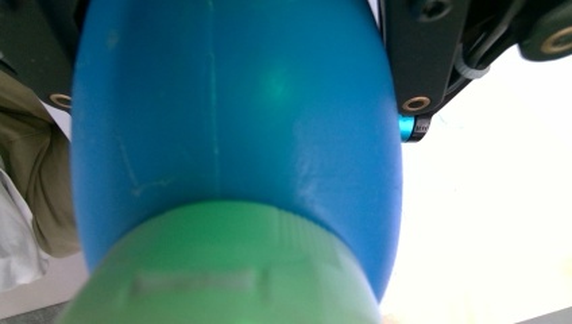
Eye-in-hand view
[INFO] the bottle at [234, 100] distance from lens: 0.056 m
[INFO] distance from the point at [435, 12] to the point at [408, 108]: 0.034 m
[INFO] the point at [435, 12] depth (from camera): 0.056 m
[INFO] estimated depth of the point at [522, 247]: 0.317 m
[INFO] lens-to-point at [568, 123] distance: 0.262 m
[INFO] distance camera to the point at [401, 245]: 0.307 m
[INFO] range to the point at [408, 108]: 0.087 m
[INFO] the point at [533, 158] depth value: 0.274 m
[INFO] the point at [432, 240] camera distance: 0.307 m
